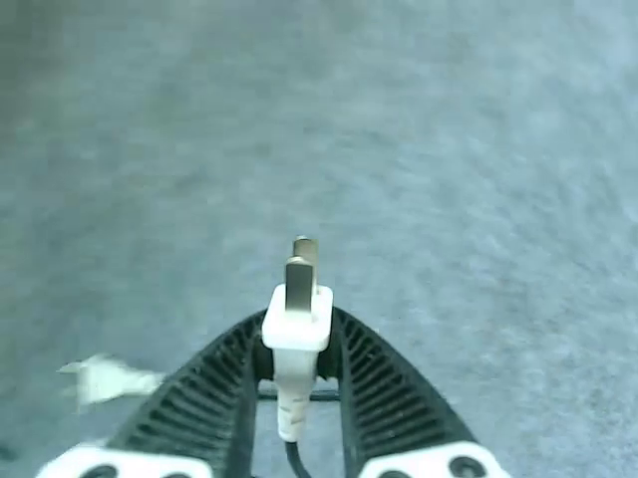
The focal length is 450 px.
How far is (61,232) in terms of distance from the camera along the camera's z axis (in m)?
0.24

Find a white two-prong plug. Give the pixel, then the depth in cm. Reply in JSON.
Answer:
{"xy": [297, 300], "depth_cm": 11.3}

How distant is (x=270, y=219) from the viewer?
0.23 metres

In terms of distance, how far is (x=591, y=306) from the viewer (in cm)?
21.5

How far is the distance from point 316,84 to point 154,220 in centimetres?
10.8

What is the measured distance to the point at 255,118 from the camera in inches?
8.72

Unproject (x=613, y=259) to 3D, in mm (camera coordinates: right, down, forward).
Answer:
(134, 9, 212)

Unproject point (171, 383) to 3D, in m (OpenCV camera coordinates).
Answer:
(-0.032, 0.030, 0.093)

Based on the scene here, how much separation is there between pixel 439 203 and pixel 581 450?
0.463 ft

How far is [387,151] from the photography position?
0.717 feet

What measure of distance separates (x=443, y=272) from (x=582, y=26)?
0.422ft

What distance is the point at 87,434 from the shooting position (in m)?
0.25

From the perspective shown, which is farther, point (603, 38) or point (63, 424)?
point (63, 424)

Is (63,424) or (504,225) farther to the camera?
(63,424)

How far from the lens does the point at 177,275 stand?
23.5 cm

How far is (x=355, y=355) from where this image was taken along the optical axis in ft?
0.36

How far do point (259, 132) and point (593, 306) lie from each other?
181 millimetres

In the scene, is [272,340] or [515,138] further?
[515,138]
